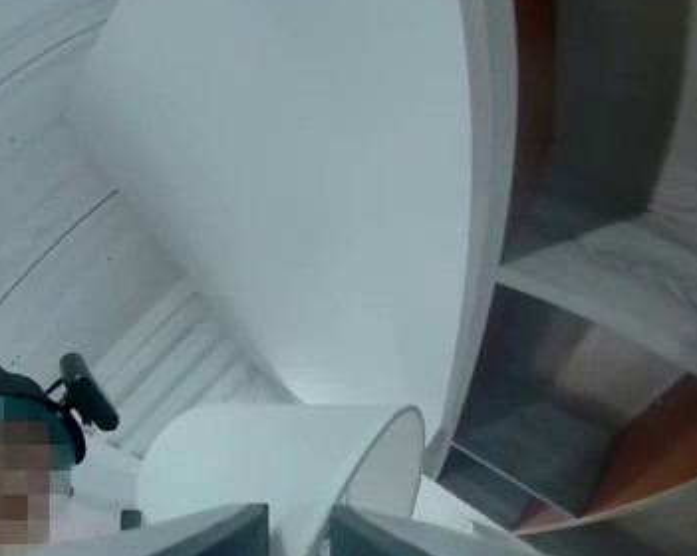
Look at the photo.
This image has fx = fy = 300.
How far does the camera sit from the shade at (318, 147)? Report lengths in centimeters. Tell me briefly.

From the lens, the shade at (318, 147) is about 40.5 cm away.

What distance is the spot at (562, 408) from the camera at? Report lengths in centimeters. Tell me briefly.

The estimated depth of the spot at (562, 408) from the camera is 37.5 cm.

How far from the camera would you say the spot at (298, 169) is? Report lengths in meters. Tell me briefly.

The range from the camera to the spot at (298, 169) is 0.459 m.

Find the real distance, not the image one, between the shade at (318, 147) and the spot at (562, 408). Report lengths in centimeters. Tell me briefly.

Going straight from the shade at (318, 147) to the spot at (562, 408) covers 49.9 cm.

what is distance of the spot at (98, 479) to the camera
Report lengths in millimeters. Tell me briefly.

The spot at (98, 479) appears at a camera distance of 1199 mm.

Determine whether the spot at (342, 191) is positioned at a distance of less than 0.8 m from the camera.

yep

